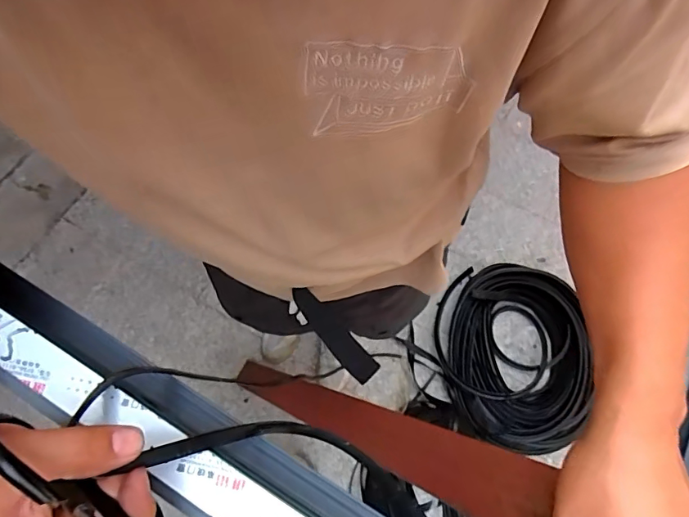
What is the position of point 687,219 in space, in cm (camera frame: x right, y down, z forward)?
(23.3, -2.6, 31.7)

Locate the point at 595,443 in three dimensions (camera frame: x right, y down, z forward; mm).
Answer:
(179, 132, 334)

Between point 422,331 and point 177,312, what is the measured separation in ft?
2.704

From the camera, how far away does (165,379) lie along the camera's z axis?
0.404m

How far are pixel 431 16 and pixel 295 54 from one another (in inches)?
2.56

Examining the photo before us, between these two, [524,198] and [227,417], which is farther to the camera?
[524,198]

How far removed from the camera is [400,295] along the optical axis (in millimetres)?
746

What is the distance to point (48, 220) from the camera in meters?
1.705

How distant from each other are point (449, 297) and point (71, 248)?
1340 mm

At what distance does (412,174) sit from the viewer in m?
0.324

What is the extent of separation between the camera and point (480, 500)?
1.654 ft

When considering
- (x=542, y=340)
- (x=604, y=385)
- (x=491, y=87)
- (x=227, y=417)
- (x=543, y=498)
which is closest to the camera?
(x=491, y=87)

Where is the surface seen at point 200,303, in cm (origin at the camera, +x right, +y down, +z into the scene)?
(-49.4, 15.3, 160.1)

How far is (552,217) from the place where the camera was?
1.787 meters

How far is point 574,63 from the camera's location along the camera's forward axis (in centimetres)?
24.6

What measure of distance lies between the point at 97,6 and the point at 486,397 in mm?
1434

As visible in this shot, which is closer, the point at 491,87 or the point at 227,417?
the point at 491,87

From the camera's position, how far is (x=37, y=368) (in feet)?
1.085

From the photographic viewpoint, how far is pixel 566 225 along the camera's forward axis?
392 millimetres

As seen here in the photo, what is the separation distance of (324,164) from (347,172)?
0.019m

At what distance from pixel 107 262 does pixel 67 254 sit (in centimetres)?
14.4

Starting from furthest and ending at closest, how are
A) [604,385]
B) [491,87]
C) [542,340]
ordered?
[542,340], [604,385], [491,87]
